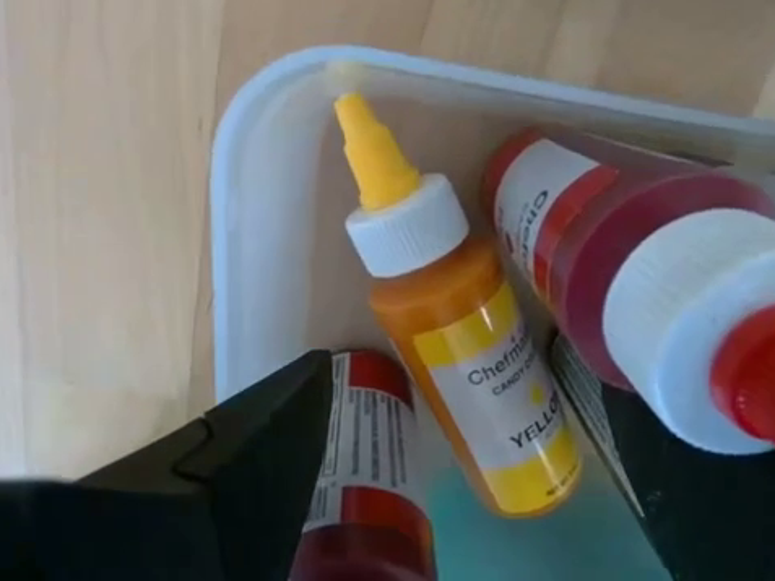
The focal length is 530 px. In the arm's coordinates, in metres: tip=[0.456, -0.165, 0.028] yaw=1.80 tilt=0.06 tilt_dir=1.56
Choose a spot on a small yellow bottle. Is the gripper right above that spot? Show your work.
Small yellow bottle: at (442, 299)
Spot straight below the gripper: (469, 355)
Offset right in the image: about -0.006 m
Offset up in the image: about 0.014 m
Image right, in the arm's axes = (cos(yaw), sin(yaw)) = (cos(1.80), sin(1.80)) = (-0.227, 0.974)
Image up, in the arm's axes = (-sin(yaw), cos(yaw)) = (-0.974, -0.227)
Move = offset right * image right + offset up * image up = -0.006 * (-0.227, 0.974) + 0.014 * (-0.974, -0.227) = (-0.012, -0.009) m
New position = tip + move = (0.456, -0.165) + (-0.012, -0.009) = (0.444, -0.174) m
Distance to move = sqrt((-0.012)^2 + (-0.009)^2) = 0.015 m
Lined up (within 0.02 m)? 0.015 < 0.02, so yes
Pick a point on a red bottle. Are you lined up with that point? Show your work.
Red bottle: at (582, 192)
Spot straight below the gripper: (469, 355)
Offset right in the image: about 0.015 m
Offset up in the image: about 0.040 m
Image right, in the arm's axes = (cos(yaw), sin(yaw)) = (cos(1.80), sin(1.80)) = (-0.227, 0.974)
Image up, in the arm's axes = (-sin(yaw), cos(yaw)) = (-0.974, -0.227)
Move = offset right * image right + offset up * image up = 0.015 * (-0.227, 0.974) + 0.040 * (-0.974, -0.227) = (-0.042, 0.006) m
New position = tip + move = (0.456, -0.165) + (-0.042, 0.006) = (0.414, -0.159) m
Distance to move = sqrt((-0.042)^2 + 0.006^2) = 0.042 m
Lined up (within 0.02 m)? 0.042 >= 0.02, so no
